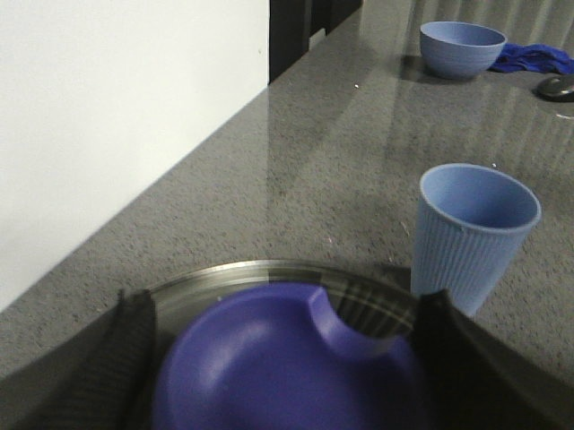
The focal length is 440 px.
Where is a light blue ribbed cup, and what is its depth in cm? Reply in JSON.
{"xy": [477, 215], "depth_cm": 36.0}
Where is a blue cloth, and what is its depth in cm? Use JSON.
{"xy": [543, 58], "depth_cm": 84.1}
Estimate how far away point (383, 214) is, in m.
0.466
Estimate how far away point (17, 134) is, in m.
0.309
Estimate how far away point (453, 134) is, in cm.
61.8
